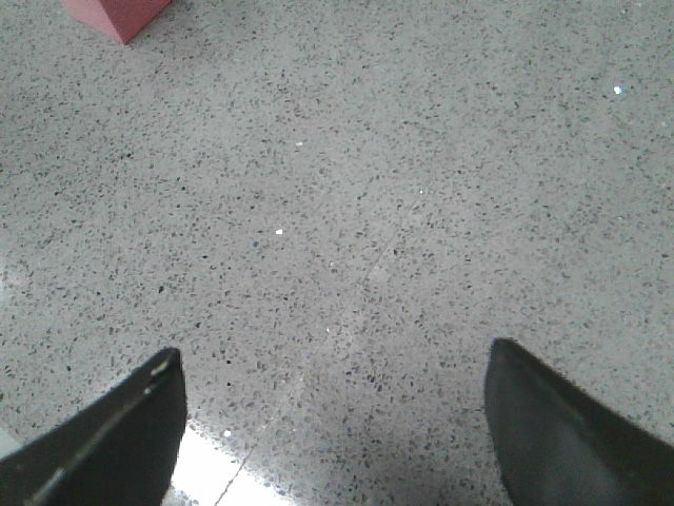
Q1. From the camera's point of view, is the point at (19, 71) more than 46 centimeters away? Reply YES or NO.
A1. NO

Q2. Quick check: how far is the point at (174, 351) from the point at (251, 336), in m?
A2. Straight line: 0.152 meters.

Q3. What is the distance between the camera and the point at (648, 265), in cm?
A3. It's 25.8 centimeters away.

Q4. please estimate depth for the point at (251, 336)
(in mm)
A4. Approximately 261 millimeters.

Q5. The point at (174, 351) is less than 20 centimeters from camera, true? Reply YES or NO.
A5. YES

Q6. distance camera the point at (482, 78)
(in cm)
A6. Estimated at 31.9 centimeters.

